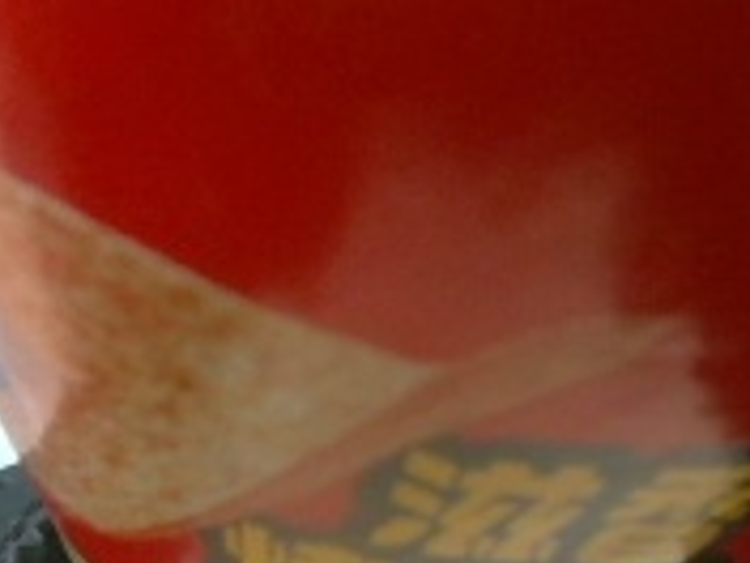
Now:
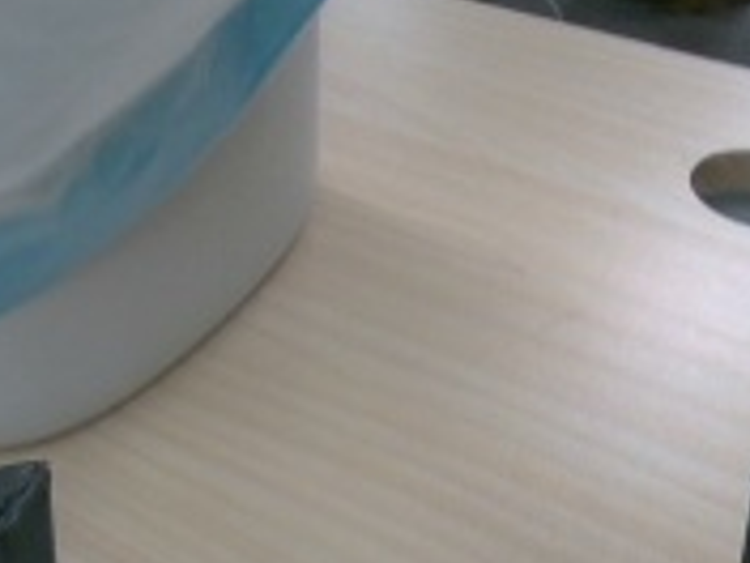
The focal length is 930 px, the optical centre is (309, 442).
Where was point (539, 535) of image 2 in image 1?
out of view
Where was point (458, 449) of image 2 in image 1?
out of view
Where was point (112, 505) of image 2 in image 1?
out of view
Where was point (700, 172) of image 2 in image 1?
out of view
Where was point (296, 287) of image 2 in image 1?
out of view
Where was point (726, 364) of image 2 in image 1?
out of view
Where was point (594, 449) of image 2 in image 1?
out of view
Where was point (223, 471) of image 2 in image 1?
out of view
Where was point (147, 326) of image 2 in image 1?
out of view
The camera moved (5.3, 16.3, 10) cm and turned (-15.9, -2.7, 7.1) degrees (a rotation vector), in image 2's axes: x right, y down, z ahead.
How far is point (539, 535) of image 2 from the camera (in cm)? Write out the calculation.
Same point in image 1: out of view, so can't triangulate
Depth ~ 23.2 cm
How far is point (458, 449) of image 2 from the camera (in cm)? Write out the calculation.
Same point in image 1: out of view, so can't triangulate
Depth ~ 25.1 cm
